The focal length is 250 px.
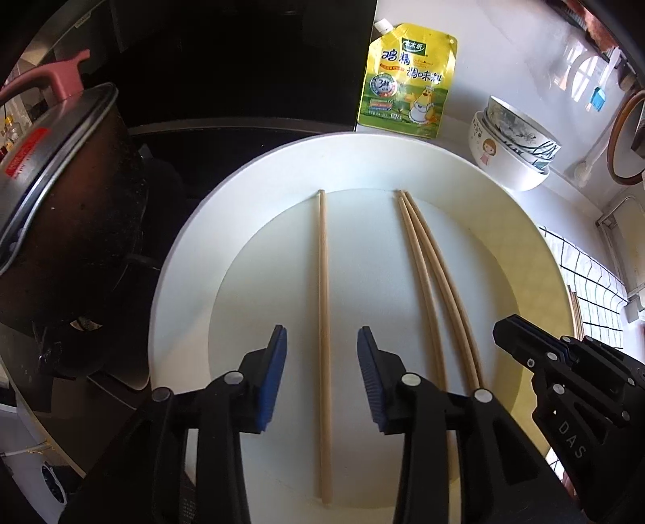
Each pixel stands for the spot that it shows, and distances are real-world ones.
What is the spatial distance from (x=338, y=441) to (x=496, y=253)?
211 mm

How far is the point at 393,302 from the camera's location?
172 millimetres

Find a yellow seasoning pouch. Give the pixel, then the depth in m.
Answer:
(409, 81), 0.250 m

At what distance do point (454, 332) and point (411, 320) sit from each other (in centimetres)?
3.8

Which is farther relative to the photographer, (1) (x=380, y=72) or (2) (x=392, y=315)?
(1) (x=380, y=72)

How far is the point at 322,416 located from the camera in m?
0.13

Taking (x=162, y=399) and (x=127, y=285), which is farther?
(x=127, y=285)

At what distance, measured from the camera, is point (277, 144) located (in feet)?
0.91

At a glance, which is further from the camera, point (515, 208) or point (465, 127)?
point (465, 127)

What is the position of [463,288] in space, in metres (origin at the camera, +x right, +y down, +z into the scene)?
(0.117, 0.015, 0.181)

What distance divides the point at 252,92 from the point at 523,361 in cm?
38.6

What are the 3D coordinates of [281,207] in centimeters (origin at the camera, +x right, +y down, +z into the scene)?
(-3.3, -5.1, 19.4)

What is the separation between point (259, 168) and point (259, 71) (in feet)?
0.64

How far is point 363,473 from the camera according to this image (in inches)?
4.68

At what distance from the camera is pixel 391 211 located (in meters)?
0.20

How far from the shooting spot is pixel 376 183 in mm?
209

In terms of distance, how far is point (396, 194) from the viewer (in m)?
0.21

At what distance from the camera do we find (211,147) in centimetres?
27.3

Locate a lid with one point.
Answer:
(56, 133)

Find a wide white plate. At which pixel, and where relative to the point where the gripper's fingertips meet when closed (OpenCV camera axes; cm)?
(189, 258), offset (-7.6, -4.2, -0.3)
